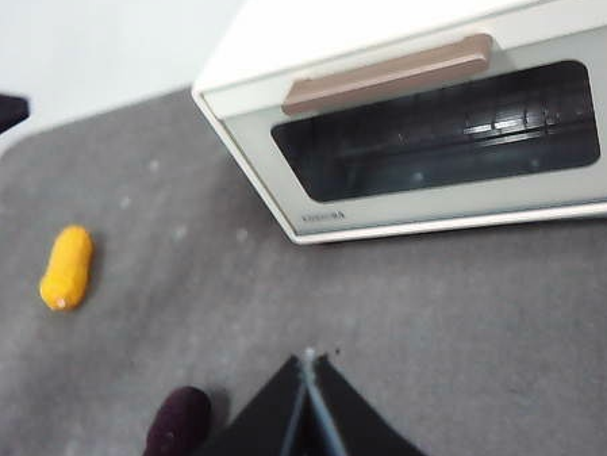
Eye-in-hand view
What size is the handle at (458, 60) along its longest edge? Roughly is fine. 13 cm
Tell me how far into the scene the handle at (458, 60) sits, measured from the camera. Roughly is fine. 35 cm
